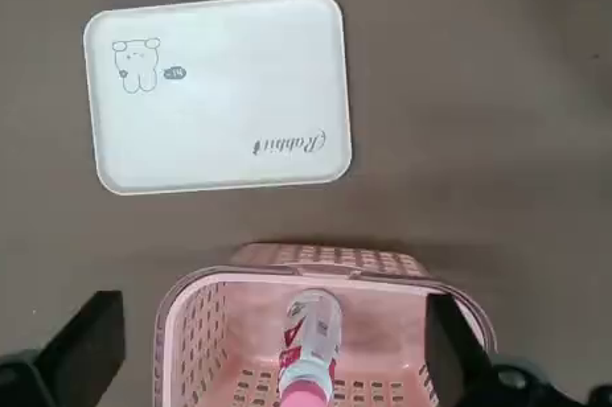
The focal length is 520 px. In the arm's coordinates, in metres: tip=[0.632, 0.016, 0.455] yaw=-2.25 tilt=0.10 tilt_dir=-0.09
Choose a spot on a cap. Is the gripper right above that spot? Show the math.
Cap: at (304, 403)
Going straight down, the gripper lands at: (326, 160)
Gap right in the image ≈ -0.011 m
Gap up in the image ≈ -0.182 m
Image right, in the arm's axes = (cos(yaw), sin(yaw)) = (cos(-2.25), sin(-2.25)) = (-0.628, -0.778)
Image up, in the arm's axes = (-sin(yaw), cos(yaw)) = (0.778, -0.628)
Move = gap right * image right + gap up * image up = -0.011 * (-0.628, -0.778) + (-0.182) * (0.778, -0.628) = (-0.135, 0.123) m
Goal = tip + move = (0.632, 0.016) + (-0.135, 0.123) = (0.497, 0.139) m
Distance to move = sqrt((-0.135)^2 + 0.123^2) = 0.183 m
Lined up (within 0.02 m)? 0.183 >= 0.02, so no
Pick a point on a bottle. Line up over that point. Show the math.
Bottle: at (312, 319)
Going straight down, the gripper lands at: (326, 160)
Gap right in the image ≈ -0.011 m
Gap up in the image ≈ -0.155 m
Image right, in the arm's axes = (cos(yaw), sin(yaw)) = (cos(-2.25), sin(-2.25)) = (-0.628, -0.778)
Image up, in the arm's axes = (-sin(yaw), cos(yaw)) = (0.778, -0.628)
Move = gap right * image right + gap up * image up = -0.011 * (-0.628, -0.778) + (-0.155) * (0.778, -0.628) = (-0.114, 0.106) m
Goal = tip + move = (0.632, 0.016) + (-0.114, 0.106) = (0.518, 0.122) m
Distance to move = sqrt((-0.114)^2 + 0.106^2) = 0.156 m
Lined up before the move (within 0.02 m)? 0.156 >= 0.02, so no
